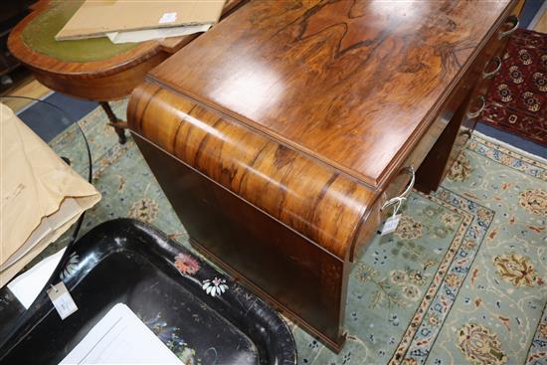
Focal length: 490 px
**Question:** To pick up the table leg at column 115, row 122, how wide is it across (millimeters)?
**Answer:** approx. 35 mm

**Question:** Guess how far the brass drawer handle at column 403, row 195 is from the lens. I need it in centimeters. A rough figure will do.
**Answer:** approx. 80 cm

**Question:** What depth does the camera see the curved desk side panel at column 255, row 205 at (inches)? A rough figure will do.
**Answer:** approx. 32 in

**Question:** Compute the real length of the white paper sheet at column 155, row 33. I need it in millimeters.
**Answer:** approx. 239 mm

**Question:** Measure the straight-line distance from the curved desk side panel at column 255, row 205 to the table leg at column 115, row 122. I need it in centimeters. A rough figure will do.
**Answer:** approx. 91 cm

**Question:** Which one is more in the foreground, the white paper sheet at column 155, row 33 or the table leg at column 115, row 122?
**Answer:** the white paper sheet

